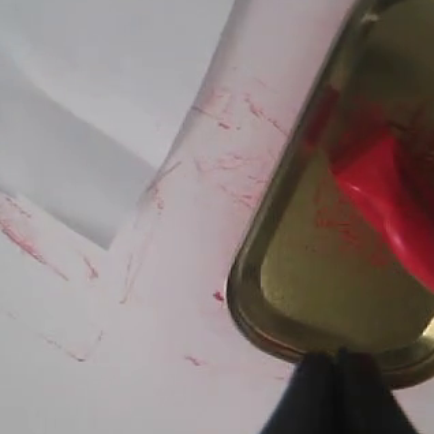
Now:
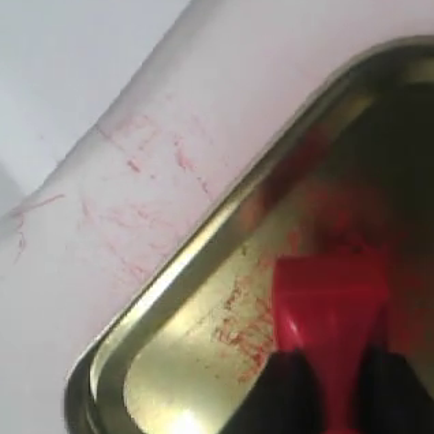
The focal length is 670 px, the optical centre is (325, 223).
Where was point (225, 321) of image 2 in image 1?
[318, 213]
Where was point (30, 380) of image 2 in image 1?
[193, 304]
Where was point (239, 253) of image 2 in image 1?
[313, 163]
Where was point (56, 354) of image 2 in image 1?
[206, 278]
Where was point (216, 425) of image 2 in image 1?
[331, 289]
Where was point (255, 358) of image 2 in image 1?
[346, 232]
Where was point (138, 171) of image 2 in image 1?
[227, 127]
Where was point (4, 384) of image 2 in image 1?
[175, 313]
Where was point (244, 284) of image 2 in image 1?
[323, 184]
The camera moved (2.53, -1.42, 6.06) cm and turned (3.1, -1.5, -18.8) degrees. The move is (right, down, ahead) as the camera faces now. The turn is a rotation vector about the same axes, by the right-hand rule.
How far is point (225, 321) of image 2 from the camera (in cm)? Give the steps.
Match in image 1: (318, 213)
Lens distortion: small
Corrected for the turn = (318, 213) rotated by (-3.1, 1.5, 18.8) degrees = (333, 250)
Shift in x = 333 - 225 = 108 px
Pixels from centre = 333 - 325 = 8 px
Depth = (focal length × move right - pixels from centre × move ahead) / shift = (670 × 2.53 - 8 × 6.06) / 108 = (1695.1 - 48.48) / 108 = 1646.62 / 108 = 15.2 cm
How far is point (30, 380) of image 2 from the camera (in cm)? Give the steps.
Match in image 1: (193, 304)
Lens distortion: small
Corrected for the turn = (193, 304) rotated by (-3.1, 1.5, 18.8) degrees = (185, 296)
Shift in x = 185 - 30 = 155 px
Pixels from centre = 185 - 325 = -140 px
Depth = (focal length × move right - pixels from centre × move ahead) / shift = (670 × 2.53 - (-140) × 6.06) / 155 = (1695.1 - (-848.4)) / 155 = 2543.5 / 155 = 16.4 cm
